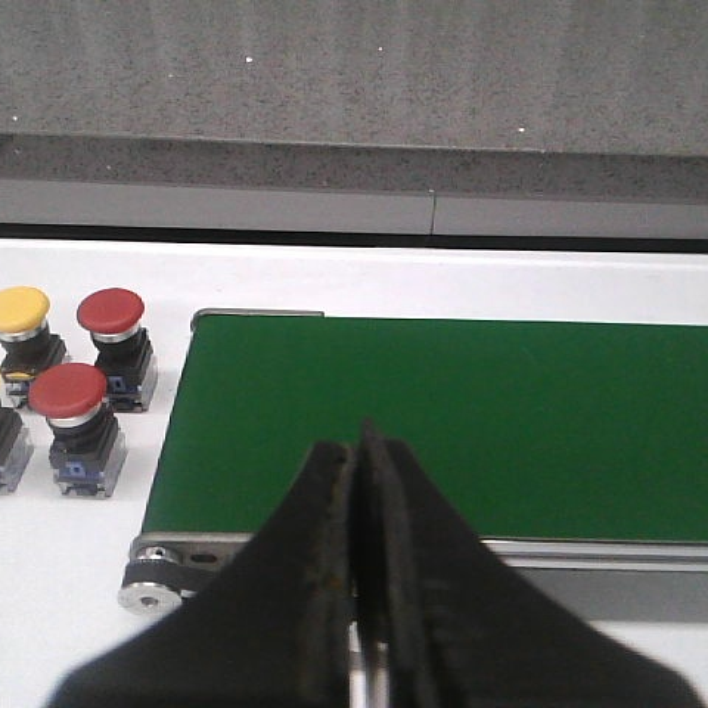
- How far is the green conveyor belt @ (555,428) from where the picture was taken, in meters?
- Looks like 0.377 meters.
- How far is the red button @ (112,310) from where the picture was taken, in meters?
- Looks like 0.431 meters.
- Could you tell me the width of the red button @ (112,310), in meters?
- Looks like 0.038 meters.
